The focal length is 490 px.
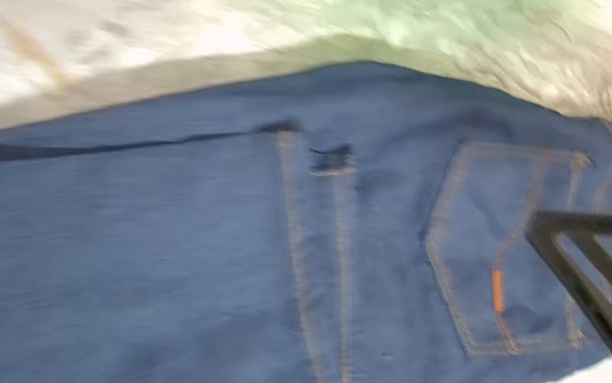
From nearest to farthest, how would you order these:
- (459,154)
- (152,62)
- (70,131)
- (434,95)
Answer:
(70,131) < (152,62) < (434,95) < (459,154)

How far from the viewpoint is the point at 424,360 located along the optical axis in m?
0.335

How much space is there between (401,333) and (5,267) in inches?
8.90

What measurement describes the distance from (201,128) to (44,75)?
0.267ft

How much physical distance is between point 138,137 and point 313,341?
14.7 cm

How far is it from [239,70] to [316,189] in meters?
0.084

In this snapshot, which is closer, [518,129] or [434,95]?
[434,95]

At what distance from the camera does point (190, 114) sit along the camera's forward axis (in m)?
0.264

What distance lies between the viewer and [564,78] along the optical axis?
1.401 feet

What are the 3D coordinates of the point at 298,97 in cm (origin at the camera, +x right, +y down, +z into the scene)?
(-0.2, -5.1, 28.3)

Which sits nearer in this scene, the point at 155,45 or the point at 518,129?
the point at 155,45

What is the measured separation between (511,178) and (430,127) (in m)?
0.089

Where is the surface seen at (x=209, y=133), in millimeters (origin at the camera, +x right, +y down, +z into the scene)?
(-50, -29, 269)

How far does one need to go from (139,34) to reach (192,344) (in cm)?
16.1

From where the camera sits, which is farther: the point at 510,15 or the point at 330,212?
the point at 510,15

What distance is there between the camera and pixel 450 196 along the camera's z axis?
1.132 feet

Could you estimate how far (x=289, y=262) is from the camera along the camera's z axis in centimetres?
29.0

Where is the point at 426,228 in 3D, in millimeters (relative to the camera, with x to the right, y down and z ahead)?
(87, 24, 340)

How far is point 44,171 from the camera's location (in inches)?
9.62

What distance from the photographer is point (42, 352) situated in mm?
251

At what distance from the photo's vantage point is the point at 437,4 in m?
0.370

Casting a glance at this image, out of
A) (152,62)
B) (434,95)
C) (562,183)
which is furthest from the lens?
(562,183)

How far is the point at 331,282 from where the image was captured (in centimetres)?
30.2
